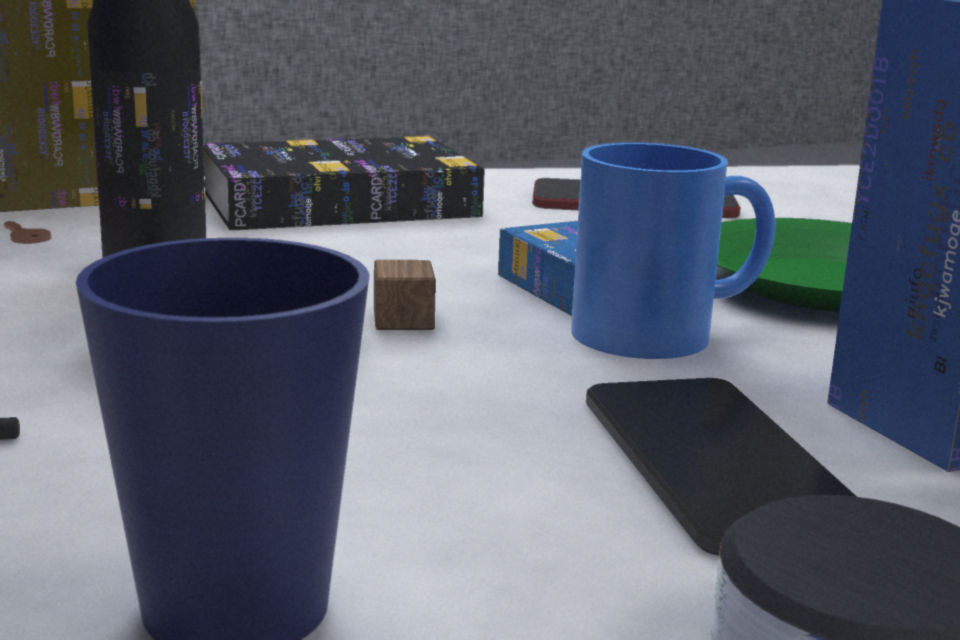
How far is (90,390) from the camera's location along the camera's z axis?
0.544 metres

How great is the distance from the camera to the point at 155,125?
679mm

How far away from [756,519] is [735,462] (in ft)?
0.337

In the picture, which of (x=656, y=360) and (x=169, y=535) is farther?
(x=656, y=360)

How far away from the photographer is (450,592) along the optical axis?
397 millimetres

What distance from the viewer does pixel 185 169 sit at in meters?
0.697

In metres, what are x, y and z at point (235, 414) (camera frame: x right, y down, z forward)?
(-0.064, 0.025, 0.324)

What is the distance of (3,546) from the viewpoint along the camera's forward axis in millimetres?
414

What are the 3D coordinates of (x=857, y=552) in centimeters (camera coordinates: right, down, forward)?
(11.0, 6.8, 36.0)

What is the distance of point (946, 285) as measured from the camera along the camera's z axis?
48.6 cm

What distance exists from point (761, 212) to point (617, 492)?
0.226 metres

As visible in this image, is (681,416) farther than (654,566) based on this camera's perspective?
Yes

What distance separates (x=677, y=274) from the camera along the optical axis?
1.954 feet

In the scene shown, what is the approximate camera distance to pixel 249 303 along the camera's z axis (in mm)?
390

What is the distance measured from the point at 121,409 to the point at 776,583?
18.5 centimetres

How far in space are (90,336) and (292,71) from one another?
12.339 feet

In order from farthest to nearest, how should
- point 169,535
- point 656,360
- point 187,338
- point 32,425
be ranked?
1. point 656,360
2. point 32,425
3. point 169,535
4. point 187,338
